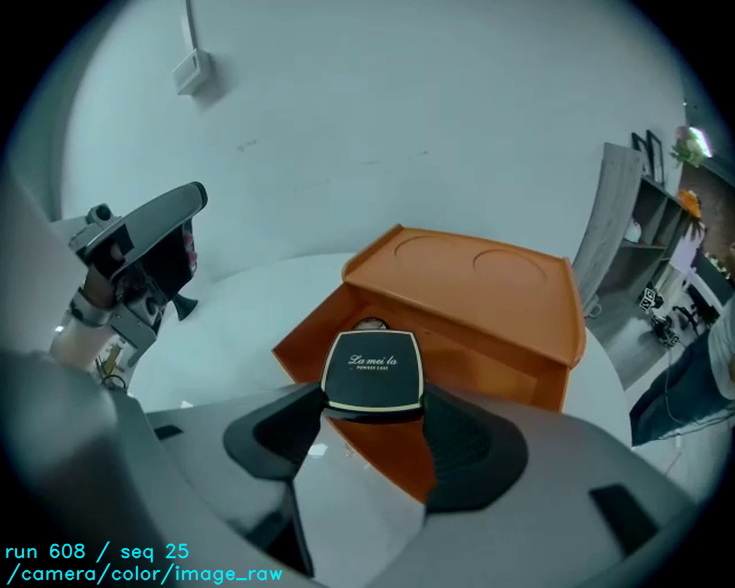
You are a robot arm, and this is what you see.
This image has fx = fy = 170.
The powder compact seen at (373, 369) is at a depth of 0.096 metres.
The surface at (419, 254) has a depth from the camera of 0.206 metres.
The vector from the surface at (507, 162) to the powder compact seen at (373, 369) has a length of 0.490 metres.
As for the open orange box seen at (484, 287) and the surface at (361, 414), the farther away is the open orange box seen at (484, 287).
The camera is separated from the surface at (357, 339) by 0.109 metres.
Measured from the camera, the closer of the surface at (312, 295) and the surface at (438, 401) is the surface at (438, 401).
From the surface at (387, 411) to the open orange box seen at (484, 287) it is 0.140 metres.
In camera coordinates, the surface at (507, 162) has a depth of 0.268 metres.
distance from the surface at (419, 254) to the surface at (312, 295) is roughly 0.207 metres
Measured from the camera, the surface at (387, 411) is 0.077 metres away.
